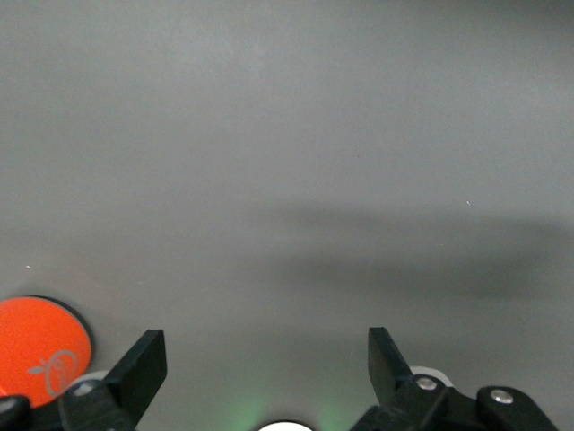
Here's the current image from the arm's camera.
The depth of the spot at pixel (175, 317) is 608 mm.
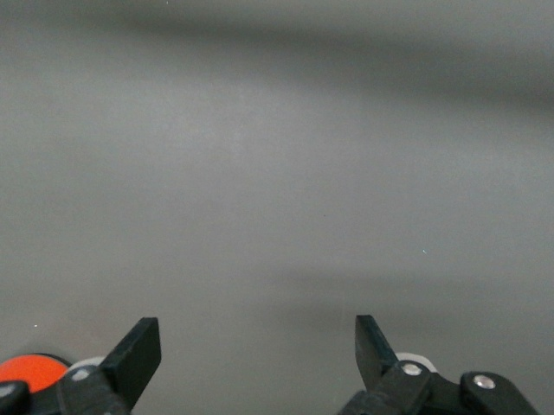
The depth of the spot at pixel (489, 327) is 616 mm.
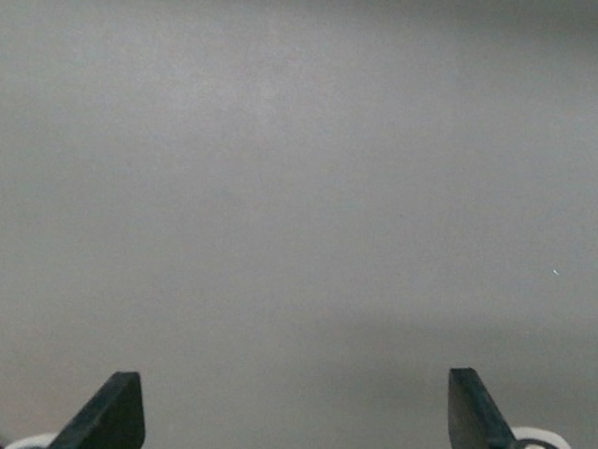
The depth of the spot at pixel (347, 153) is 601 mm.
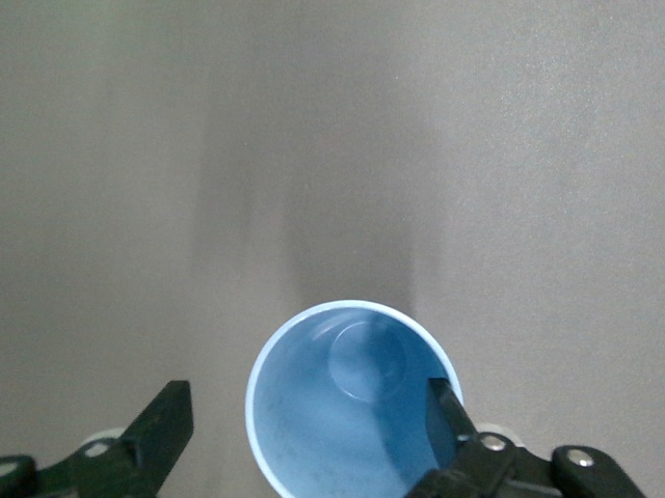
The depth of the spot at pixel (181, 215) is 284 mm.
